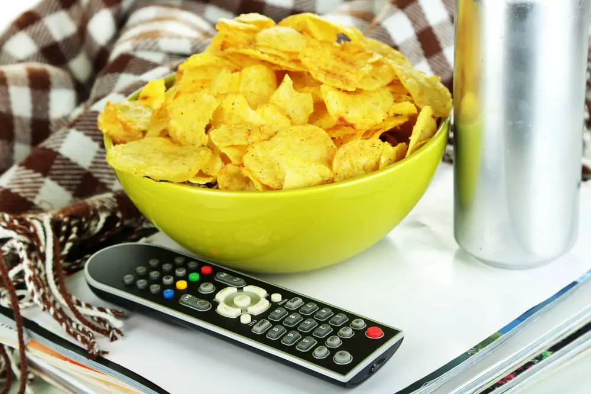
Operator: Let me check the distance from the green bowl at <286, 215> to the circular navigation pad at <242, 301>.
A. 0.011m B. 0.048m C. 0.023m D. 0.006m
Robot: B. 0.048m
Operator: Let me check the distance from the bowl rim at <299, 190> to the remote control at <243, 312>.
A. 0.066m B. 0.039m C. 0.113m
Robot: A. 0.066m
Operator: How long is the pile of potato chips?
A. 0.187m B. 0.122m C. 0.079m
Robot: A. 0.187m
Operator: how big is the bowl rim lengthwise
A. 0.353m B. 0.166m
Robot: B. 0.166m
Operator: What would a ruler say the circular navigation pad is, lengthwise?
A. 0.025m B. 0.015m
Robot: A. 0.025m
